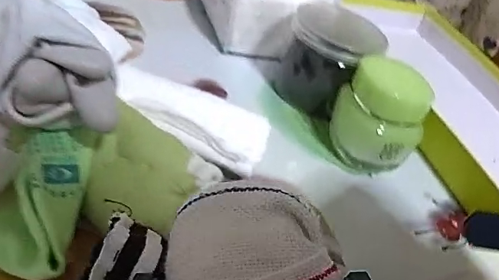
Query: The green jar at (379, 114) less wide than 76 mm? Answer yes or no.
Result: yes
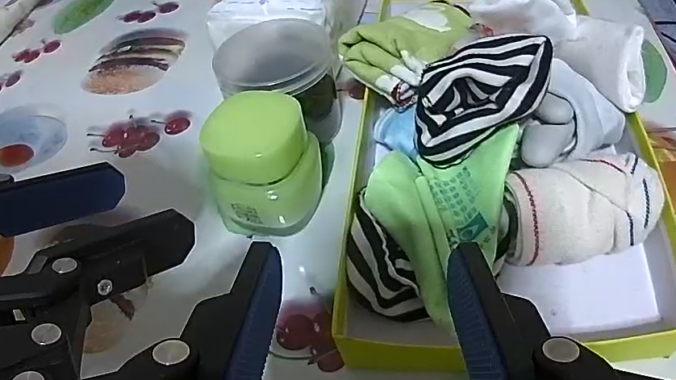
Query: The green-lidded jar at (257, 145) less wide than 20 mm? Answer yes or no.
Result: no
